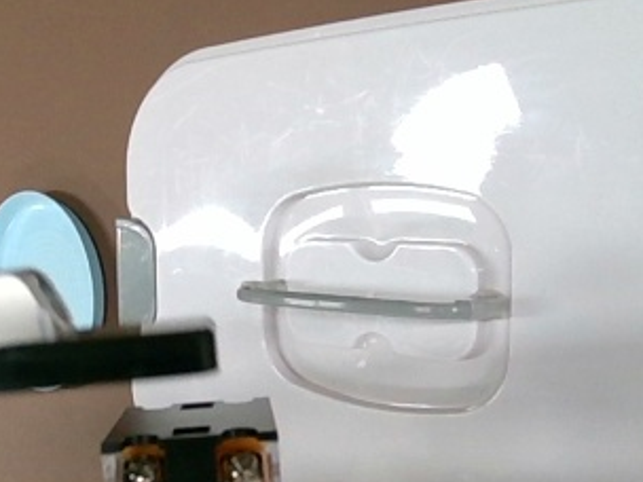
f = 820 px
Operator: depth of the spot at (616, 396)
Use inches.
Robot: Somewhere near 11.7 inches.
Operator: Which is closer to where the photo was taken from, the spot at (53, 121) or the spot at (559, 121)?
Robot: The spot at (559, 121) is the nearer one.
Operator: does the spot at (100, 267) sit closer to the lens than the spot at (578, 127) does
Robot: Nope
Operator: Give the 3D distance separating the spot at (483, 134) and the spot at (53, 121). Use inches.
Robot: It comes to 19.9 inches.
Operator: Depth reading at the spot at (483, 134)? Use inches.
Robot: I'd estimate 12.7 inches.
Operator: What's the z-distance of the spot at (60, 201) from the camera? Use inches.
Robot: Around 27.7 inches.
